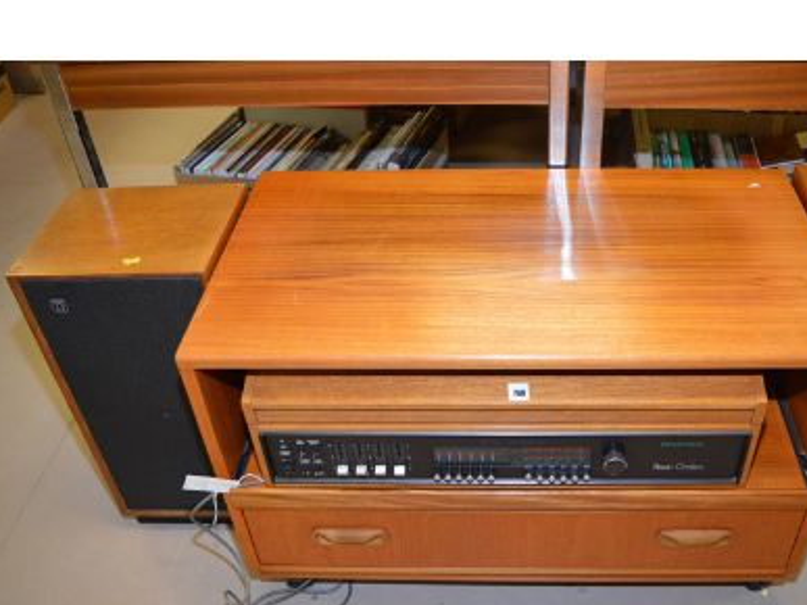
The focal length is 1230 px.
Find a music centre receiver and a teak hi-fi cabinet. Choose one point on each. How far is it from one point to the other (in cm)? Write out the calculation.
Music centre receiver: pixel (503, 430), depth ≈ 149.7 cm
Teak hi-fi cabinet: pixel (528, 378), depth ≈ 149.6 cm
Offset in the image plane ≈ 7.1 cm
Depth offset = 149.7 - 149.6 = 0.1 cm
Distance = √(offset in the image plane² + depth offset²) = √(7.1² + 0.1²) = 7.1 cm
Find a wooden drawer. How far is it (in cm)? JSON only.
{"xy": [524, 545], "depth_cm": 162.4}
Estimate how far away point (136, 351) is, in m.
1.612
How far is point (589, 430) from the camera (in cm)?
149.5
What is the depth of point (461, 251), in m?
1.555
